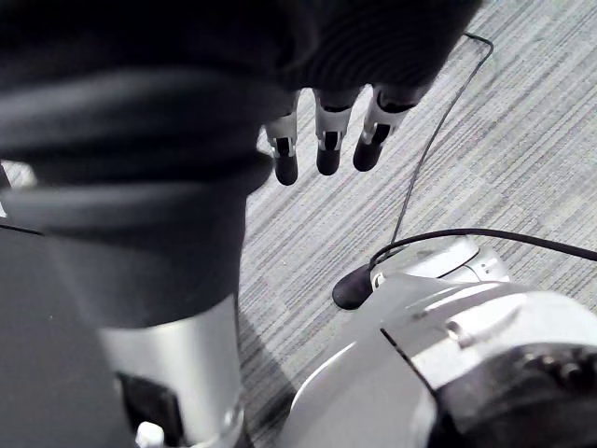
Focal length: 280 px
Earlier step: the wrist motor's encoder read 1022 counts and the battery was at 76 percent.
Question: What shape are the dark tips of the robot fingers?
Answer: Rounded, like short capsules

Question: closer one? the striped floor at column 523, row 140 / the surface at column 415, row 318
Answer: surface at column 415, row 318

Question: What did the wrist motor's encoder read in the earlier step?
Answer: The wrist motor's encoder read 1022 counts.

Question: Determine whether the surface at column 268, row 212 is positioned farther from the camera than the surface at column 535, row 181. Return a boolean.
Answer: True

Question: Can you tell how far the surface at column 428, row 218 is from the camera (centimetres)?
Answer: 59

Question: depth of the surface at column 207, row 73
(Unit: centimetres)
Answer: 4

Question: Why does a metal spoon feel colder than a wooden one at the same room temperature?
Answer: Metal conducts heat away from your hand faster than wood does.

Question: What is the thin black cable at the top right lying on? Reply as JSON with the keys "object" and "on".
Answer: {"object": "thin black cable", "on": "floor"}

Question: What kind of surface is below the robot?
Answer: It is a grey floor with a streaky, striped pattern.

